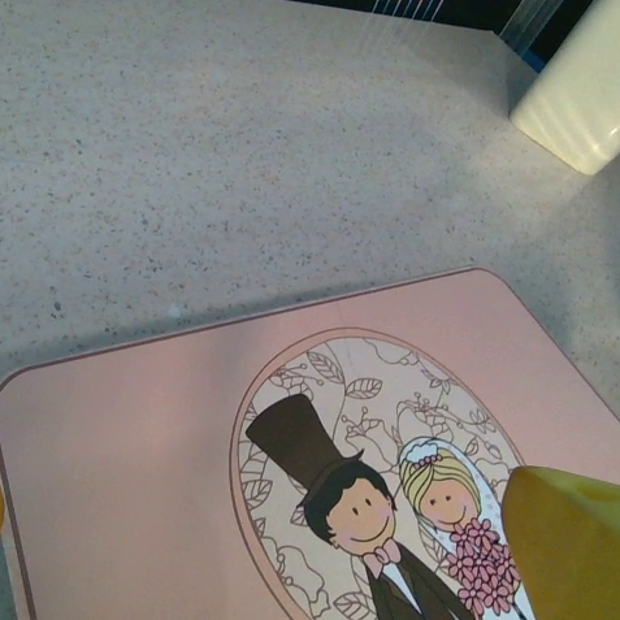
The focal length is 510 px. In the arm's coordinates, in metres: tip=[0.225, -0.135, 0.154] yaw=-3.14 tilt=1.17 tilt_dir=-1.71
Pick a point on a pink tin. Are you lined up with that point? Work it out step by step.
Pink tin: pixel (128, 439)
Spot straight below the gripper: (183, 563)
Gap right in the image ≈ -0.020 m
Gap up in the image ≈ 0.033 m
Image right, in the arm's axes = (cos(yaw), sin(yaw)) = (cos(-3.14), sin(-3.14)) = (-1.000, -0.002)
Image up, in the arm's axes = (-sin(yaw), cos(yaw)) = (0.002, -1.000)
Move = gap right * image right + gap up * image up = -0.020 * (-1.000, -0.002) + 0.033 * (0.002, -1.000) = (0.020, -0.033) m
Target = tip + move = (0.225, -0.135) + (0.020, -0.033) = (0.245, -0.168) m
Distance to move = sqrt(0.020^2 + (-0.033)^2) = 0.039 m
Lined up (within 0.02 m)? 0.039 >= 0.02, so no
